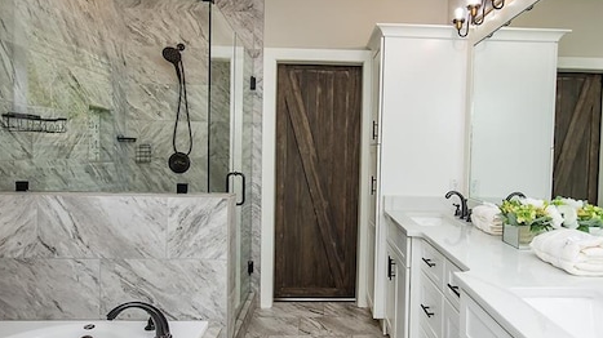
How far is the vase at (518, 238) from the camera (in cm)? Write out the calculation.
Endpoints: (502, 236), (535, 236)
Actual span ≈ 15.5 cm
Span in pixels = 535 − 502 = 33 px
Focal length ≈ 390 px
Depth = focal length × actual span ÷ span in pixels = 390 × 15.5 ÷ 33 = 183.2 cm
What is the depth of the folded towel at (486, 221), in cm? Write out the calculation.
Endpoints: (487, 202), (487, 234)
Actual span ≈ 18.4 cm
Span in pixels = 234 − 202 = 32 px
Depth = focal length × actual span ÷ span in pixels = 390 × 18.4 ÷ 32 = 224.2 cm
